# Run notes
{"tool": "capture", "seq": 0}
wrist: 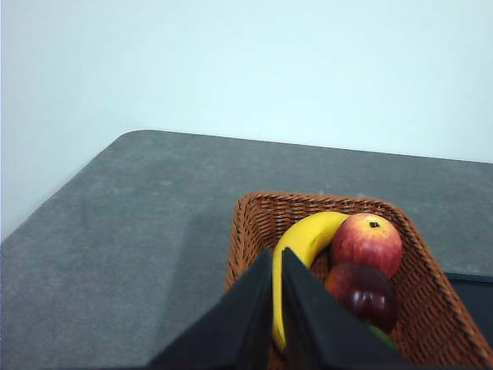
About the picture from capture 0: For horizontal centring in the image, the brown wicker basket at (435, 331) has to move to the left.
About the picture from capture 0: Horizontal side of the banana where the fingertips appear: left
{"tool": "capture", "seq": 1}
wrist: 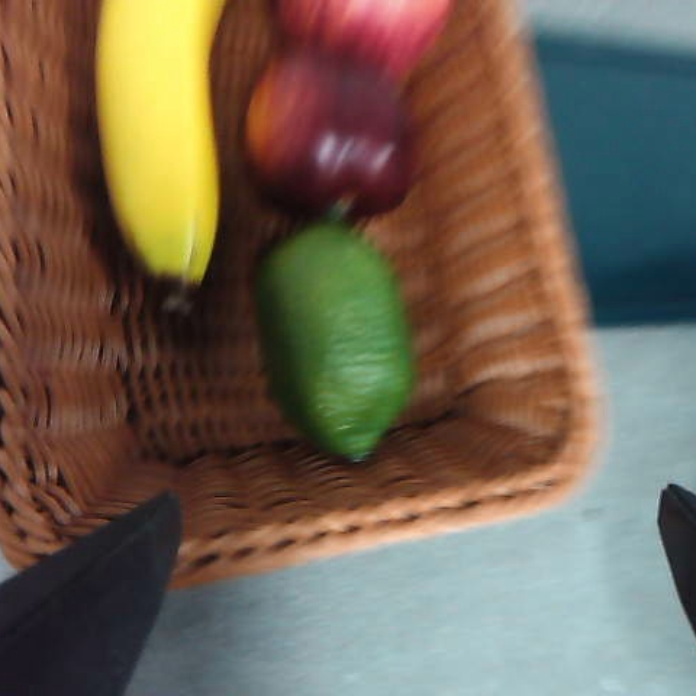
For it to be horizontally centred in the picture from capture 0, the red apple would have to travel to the left.
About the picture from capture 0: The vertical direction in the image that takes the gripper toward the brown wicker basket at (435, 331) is down.
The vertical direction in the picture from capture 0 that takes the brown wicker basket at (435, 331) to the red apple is up.
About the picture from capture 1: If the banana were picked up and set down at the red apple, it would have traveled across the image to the right.
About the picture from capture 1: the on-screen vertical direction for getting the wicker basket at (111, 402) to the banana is up
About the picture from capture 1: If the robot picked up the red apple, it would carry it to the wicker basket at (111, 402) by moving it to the left in the frame.
